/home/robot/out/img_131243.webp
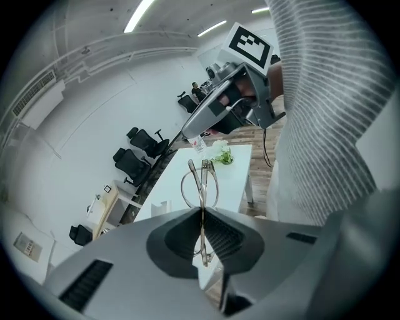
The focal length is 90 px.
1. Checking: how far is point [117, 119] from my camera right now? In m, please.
1.67 metres
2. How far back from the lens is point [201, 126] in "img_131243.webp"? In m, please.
0.15 metres
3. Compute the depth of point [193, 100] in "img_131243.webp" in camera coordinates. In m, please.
3.25 metres
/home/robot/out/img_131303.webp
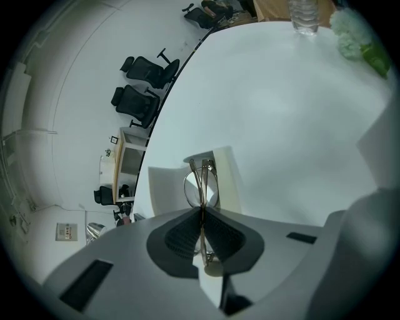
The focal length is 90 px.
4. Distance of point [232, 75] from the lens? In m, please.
0.13 metres
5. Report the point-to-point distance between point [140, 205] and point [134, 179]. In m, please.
2.33 metres
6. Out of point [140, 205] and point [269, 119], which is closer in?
Point [269, 119]
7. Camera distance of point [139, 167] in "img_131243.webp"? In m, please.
1.92 metres
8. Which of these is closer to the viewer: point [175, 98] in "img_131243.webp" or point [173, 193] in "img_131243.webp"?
Point [173, 193] in "img_131243.webp"
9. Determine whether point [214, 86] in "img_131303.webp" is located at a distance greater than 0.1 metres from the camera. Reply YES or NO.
YES
